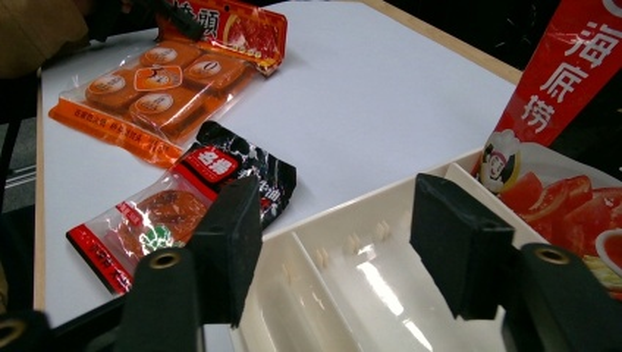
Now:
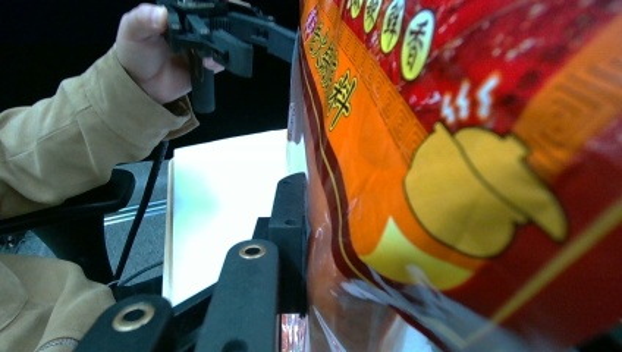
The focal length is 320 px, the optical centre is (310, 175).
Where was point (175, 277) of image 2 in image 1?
[49, 180]
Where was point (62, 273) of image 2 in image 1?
out of view
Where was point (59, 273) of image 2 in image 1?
out of view
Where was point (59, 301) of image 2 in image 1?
out of view
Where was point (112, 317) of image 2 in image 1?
on the gripper
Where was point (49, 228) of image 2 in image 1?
out of view
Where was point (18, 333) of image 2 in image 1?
out of view
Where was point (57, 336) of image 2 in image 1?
out of view
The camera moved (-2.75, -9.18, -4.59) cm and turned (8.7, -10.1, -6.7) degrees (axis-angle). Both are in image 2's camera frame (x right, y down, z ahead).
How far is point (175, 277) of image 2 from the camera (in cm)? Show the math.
Same point in image 1: (49, 180)
Lens distortion: small
With the camera's turn undone = (49, 180) rotated by (-8.7, 10.1, 6.7) degrees = (129, 201)
Shift in y = 201 − 277 = -76 px
Pixels from centre = 201 − 175 = 26 px
Depth = (focal length × move down − pixels from centre × move ahead) / shift = (320 × (-9.18) − 26 × (-4.59)) / (-76) = (-2937.6 − (-119.34)) / (-76) = -2818.26 / (-76) = 37.1 cm
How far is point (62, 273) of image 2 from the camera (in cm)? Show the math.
Same point in image 1: out of view, so can't triangulate
Depth by eye ≈ 36.8 cm
